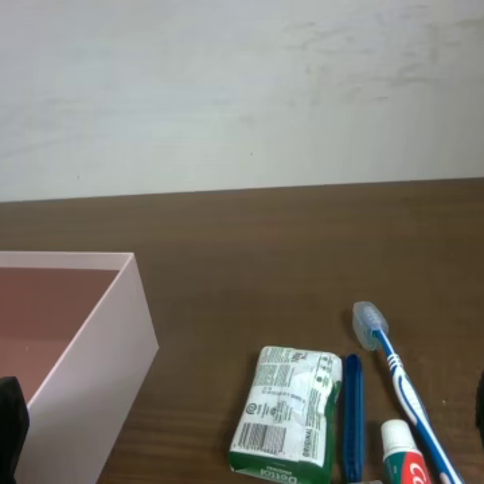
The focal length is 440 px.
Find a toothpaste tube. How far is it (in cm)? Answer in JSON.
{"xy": [404, 457], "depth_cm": 22.9}
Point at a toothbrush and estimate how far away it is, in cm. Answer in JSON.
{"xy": [370, 323], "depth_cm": 32.5}
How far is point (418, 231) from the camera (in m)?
0.48
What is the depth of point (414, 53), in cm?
51.8
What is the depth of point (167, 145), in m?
0.61
